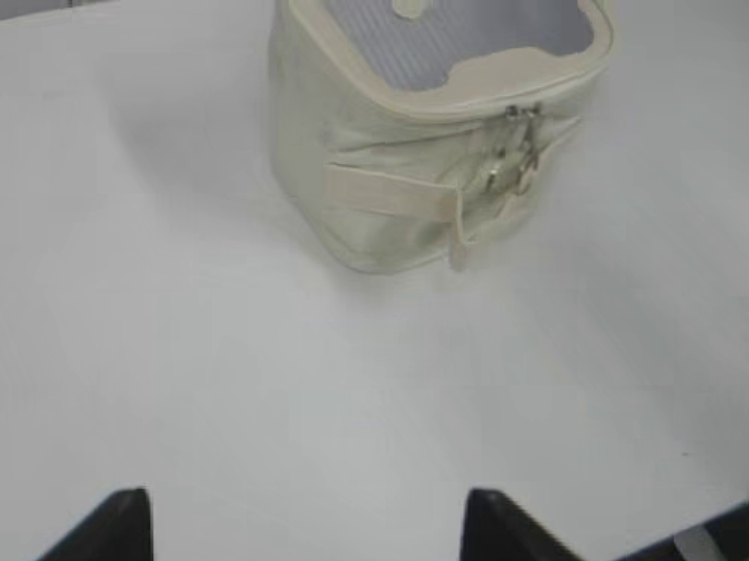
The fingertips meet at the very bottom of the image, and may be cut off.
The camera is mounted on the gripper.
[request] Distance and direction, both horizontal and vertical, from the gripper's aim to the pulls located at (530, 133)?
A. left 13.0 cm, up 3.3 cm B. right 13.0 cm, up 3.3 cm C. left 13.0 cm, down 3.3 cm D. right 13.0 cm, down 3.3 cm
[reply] B
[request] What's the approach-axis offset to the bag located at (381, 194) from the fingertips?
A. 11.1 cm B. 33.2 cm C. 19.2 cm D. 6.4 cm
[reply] B
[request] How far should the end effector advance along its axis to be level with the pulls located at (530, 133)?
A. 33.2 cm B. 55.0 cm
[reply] A
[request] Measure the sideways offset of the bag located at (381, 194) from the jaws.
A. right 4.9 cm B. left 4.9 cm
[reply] A
